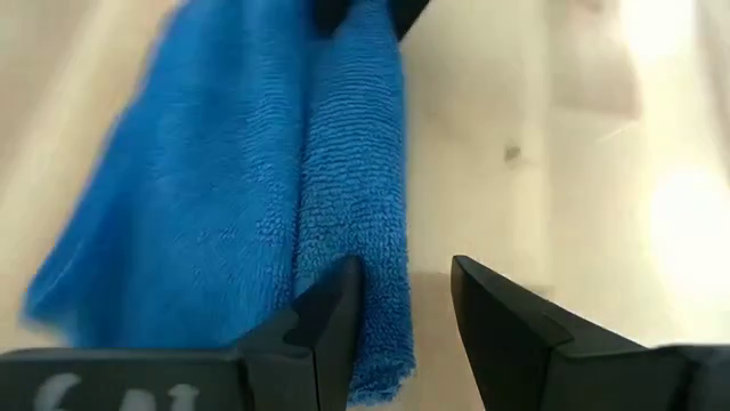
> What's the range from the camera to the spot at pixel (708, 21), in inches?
6.4 inches
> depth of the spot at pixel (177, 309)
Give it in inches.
4.1 inches
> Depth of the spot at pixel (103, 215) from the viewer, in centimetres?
11.2 centimetres
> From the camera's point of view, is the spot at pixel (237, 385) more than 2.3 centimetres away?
yes
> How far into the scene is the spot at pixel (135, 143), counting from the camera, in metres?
0.119 metres
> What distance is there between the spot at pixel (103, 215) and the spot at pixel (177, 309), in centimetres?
3.9 centimetres
